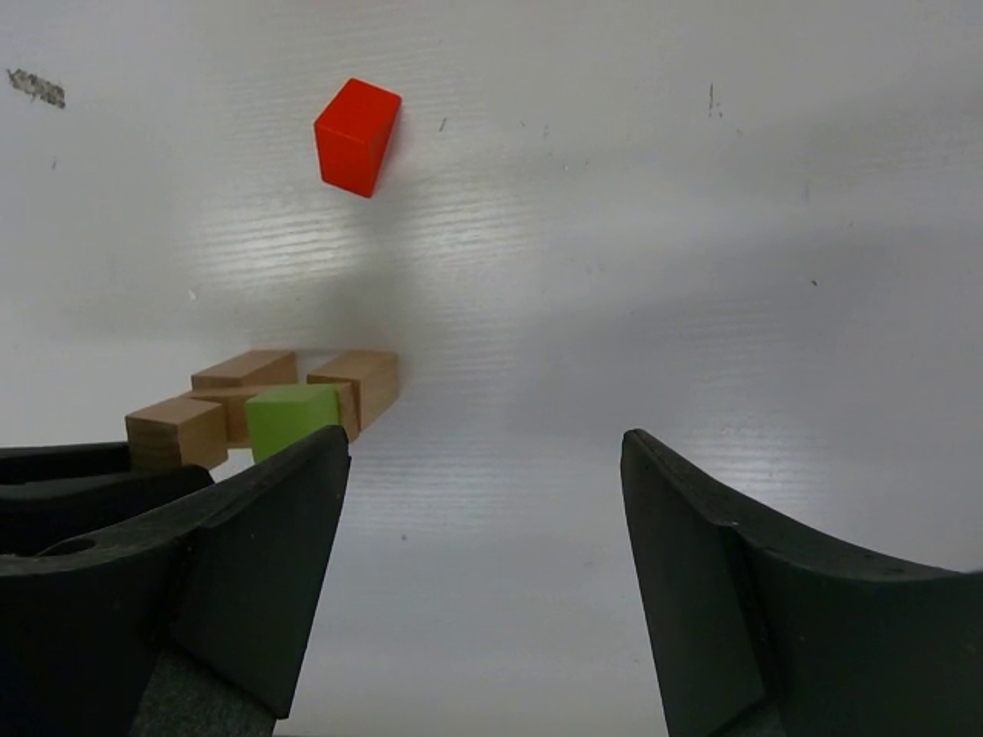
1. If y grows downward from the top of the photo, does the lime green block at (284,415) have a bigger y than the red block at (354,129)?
Yes
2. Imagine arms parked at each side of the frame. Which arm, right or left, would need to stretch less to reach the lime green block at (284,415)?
Left
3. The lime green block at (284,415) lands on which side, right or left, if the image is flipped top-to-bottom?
Left
